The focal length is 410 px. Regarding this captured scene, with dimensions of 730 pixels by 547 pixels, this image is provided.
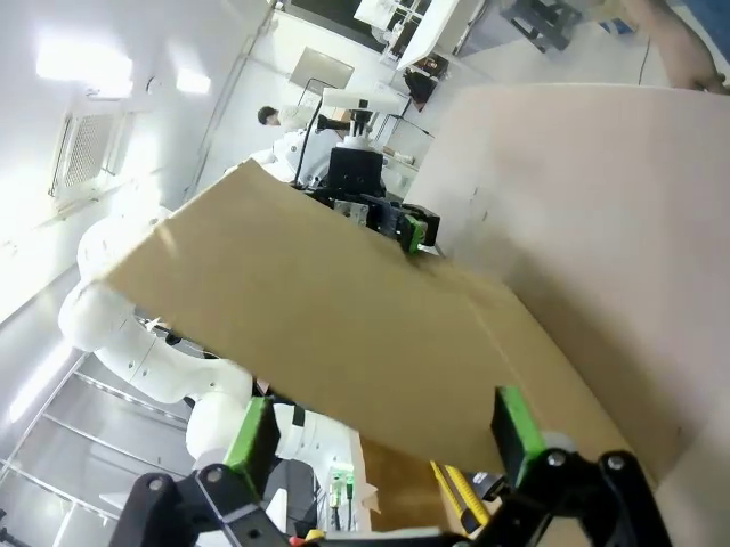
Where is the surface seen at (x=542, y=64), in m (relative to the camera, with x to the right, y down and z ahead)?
(1.060, -1.307, 2.065)

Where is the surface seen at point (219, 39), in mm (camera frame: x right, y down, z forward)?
(-1635, -2747, 3882)

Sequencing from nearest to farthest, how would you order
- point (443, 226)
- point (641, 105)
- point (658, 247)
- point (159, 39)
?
point (658, 247), point (641, 105), point (443, 226), point (159, 39)

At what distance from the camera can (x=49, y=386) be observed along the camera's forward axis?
2563 millimetres

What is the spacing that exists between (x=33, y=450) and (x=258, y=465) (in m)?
3.377

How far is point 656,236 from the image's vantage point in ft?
0.765

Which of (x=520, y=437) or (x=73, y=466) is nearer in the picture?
(x=520, y=437)

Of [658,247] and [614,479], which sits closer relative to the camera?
[614,479]

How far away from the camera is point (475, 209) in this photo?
1.702 feet

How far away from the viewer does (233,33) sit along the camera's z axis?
164.46 inches

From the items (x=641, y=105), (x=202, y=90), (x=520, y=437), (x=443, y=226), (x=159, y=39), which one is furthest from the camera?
(x=202, y=90)

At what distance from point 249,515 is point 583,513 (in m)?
0.085

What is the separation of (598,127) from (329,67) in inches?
229.98

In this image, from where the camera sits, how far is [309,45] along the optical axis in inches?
204.84

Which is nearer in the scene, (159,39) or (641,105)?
(641,105)

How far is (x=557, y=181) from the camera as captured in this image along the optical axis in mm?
369

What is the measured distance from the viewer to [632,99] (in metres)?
0.287

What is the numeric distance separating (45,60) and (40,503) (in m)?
2.801

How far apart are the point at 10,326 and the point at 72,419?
3.207ft

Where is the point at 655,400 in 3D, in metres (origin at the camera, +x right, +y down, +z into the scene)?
(0.172, 0.070, 0.195)

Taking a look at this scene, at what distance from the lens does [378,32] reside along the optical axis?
4361 millimetres

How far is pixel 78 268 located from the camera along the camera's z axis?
2870 millimetres

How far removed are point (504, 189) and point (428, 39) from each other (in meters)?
1.160
